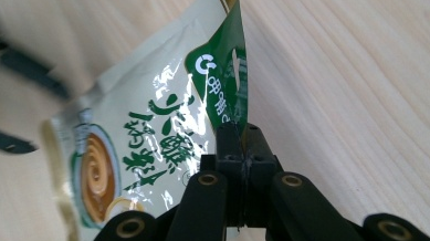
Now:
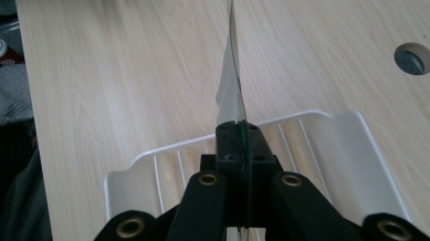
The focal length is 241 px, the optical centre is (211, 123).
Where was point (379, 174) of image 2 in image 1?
out of view
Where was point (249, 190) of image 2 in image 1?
on the gripper
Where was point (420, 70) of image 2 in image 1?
out of view
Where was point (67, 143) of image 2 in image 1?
out of view
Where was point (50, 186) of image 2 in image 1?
out of view
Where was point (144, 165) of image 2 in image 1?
out of view
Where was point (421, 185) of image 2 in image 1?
out of view
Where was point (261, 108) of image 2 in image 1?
out of view
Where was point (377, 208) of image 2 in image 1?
out of view
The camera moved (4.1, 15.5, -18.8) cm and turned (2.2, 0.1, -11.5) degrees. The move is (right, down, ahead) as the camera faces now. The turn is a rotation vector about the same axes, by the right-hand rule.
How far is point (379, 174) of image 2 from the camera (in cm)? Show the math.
Match in image 1: out of view, so can't triangulate
Estimated depth ≈ 20.4 cm
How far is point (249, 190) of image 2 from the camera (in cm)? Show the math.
Match in image 1: it moves with the camera, so can't triangulate
Estimated depth ≈ 7.7 cm
